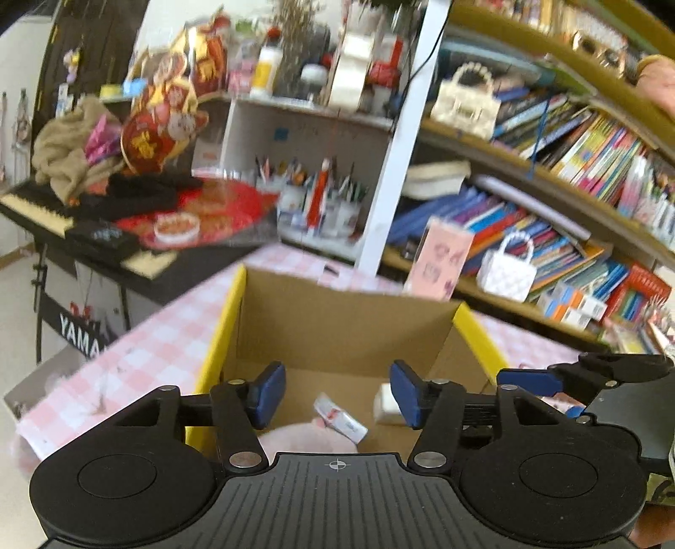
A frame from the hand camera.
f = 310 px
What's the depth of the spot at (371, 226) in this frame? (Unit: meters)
Around 0.598 m
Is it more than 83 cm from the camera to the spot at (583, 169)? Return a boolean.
False
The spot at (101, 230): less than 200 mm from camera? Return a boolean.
False
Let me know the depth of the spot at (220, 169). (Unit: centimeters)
Around 69.1 cm
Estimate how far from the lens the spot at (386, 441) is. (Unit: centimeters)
Around 28.6 cm
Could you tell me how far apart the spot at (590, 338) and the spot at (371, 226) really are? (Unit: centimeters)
Around 58.3 cm
